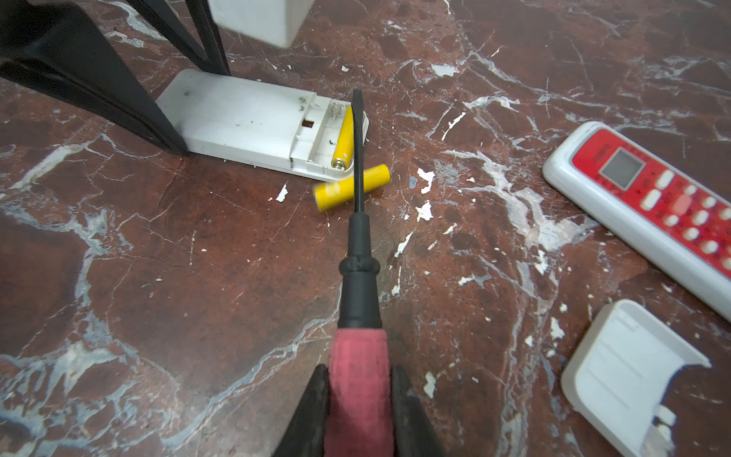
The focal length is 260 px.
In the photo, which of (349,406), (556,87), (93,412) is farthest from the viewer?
(556,87)

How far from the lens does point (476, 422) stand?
0.354 ft

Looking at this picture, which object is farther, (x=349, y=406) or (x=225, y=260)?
(x=225, y=260)

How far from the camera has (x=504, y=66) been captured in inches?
8.19

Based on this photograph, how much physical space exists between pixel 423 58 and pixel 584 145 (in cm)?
13.0

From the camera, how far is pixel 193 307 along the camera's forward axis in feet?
0.405

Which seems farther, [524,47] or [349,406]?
[524,47]

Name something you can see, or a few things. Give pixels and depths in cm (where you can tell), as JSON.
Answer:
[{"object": "red remote", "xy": [652, 206], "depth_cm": 13.5}, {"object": "white cover", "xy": [628, 371], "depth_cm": 11.5}, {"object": "screwdriver", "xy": [358, 277]}]

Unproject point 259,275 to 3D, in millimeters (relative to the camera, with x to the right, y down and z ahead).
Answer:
(-49, 21, 131)

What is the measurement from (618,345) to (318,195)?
15.7cm

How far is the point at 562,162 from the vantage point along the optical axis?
0.486ft

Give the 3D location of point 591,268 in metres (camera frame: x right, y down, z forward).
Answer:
(0.127, 0.019, 0.139)

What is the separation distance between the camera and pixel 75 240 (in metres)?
0.135

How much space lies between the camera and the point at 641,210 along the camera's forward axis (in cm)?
13.5

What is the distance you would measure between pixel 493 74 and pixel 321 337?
0.220 metres

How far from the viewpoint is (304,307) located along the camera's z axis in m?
0.125

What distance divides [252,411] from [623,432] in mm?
153

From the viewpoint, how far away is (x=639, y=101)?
0.642ft
